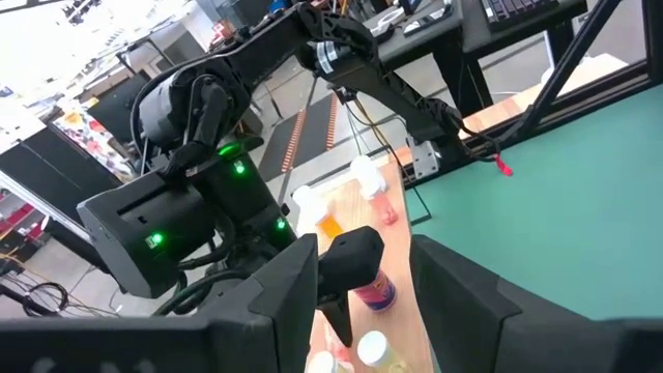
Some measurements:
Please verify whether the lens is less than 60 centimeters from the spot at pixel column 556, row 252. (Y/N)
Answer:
Y.
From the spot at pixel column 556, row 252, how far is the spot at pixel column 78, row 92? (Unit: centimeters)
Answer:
514
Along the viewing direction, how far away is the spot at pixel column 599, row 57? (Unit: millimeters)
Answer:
681
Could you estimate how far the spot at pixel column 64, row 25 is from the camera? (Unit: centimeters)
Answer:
380
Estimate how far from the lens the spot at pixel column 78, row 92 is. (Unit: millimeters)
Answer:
4058
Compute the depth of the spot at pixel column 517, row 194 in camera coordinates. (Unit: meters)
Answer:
0.56
